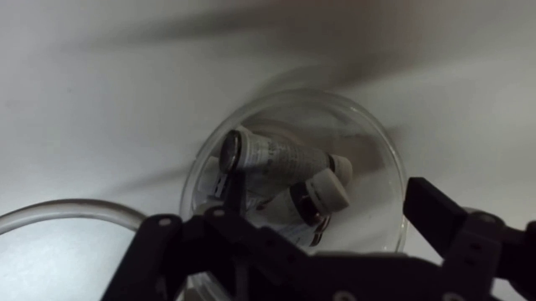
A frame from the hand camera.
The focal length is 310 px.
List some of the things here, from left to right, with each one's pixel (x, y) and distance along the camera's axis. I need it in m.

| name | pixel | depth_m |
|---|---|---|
| small white-capped bottle | [287, 163] | 0.177 |
| small white-capped bottle | [297, 212] | 0.167 |
| clear round container | [374, 220] | 0.248 |

